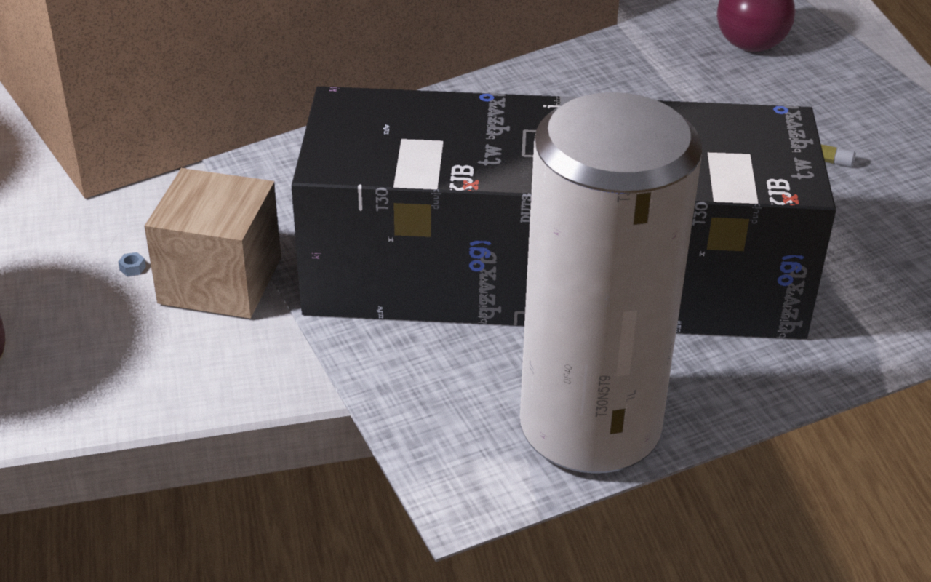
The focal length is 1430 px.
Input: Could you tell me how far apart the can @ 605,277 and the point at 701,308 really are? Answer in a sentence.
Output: That's roughly 124mm.
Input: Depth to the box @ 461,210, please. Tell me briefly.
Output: Roughly 546mm.
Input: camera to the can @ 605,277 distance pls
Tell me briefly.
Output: Close to 457mm.
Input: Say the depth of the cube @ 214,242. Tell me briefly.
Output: Roughly 562mm from the viewpoint.
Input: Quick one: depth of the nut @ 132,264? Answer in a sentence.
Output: The camera is 604mm from the nut @ 132,264.
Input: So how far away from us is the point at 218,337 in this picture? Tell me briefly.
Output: Somewhere near 578mm.
